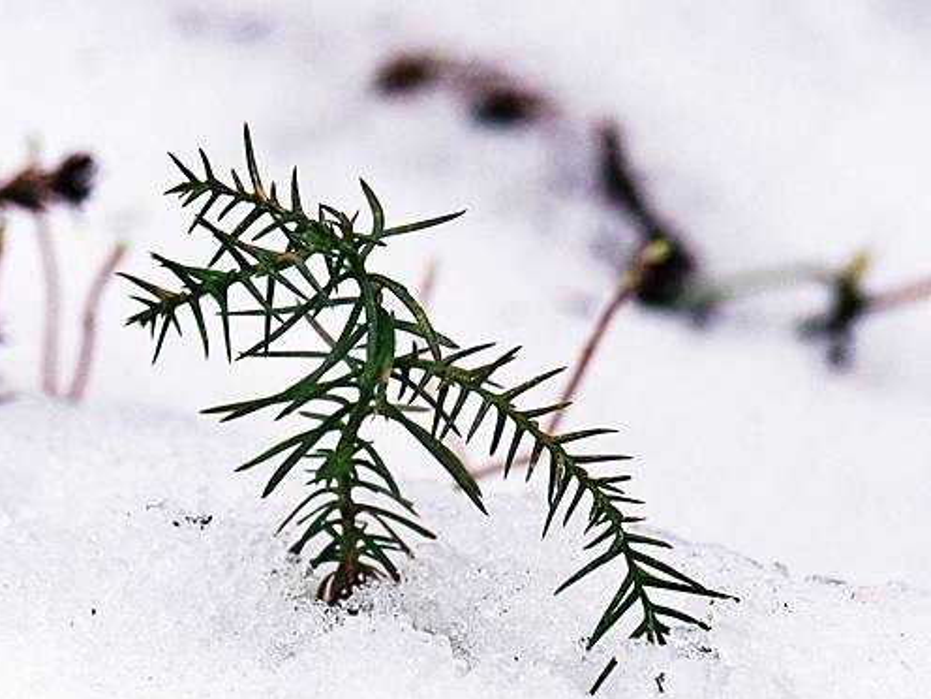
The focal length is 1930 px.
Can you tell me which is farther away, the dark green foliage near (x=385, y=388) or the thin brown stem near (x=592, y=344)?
thin brown stem
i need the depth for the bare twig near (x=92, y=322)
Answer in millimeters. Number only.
477
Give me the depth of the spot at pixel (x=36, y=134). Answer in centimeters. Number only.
56
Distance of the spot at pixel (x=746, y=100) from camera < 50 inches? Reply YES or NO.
YES
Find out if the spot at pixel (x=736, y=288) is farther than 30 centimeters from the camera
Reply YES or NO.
YES
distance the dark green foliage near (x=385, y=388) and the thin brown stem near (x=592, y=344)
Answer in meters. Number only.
0.11
